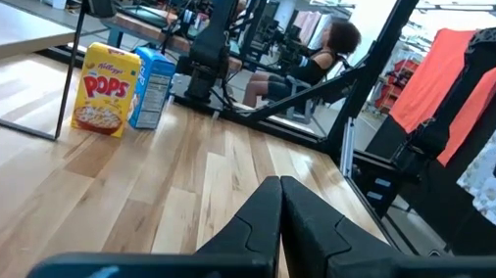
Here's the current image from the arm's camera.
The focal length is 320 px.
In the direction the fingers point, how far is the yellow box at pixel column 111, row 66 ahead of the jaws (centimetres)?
35.2 centimetres
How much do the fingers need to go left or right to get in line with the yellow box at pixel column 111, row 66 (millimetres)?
211 millimetres to the left
